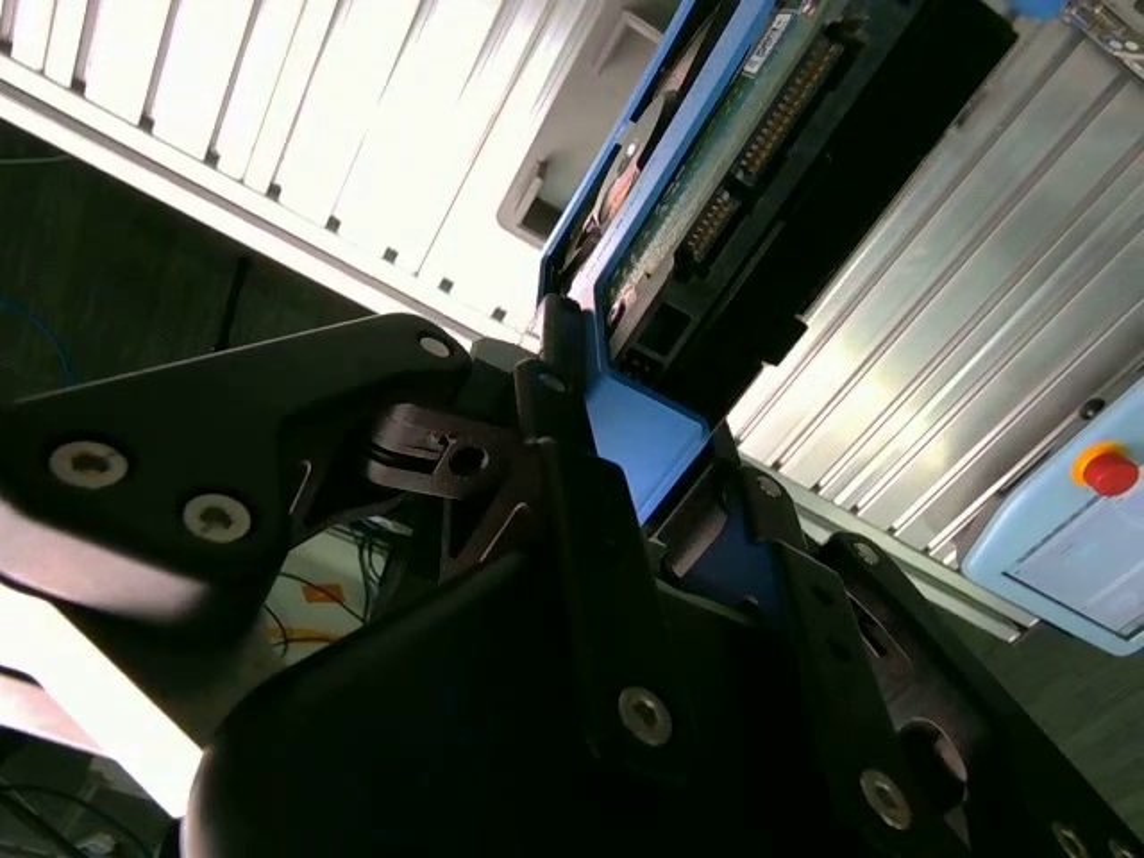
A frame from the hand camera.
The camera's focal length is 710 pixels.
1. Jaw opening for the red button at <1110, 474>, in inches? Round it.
1in
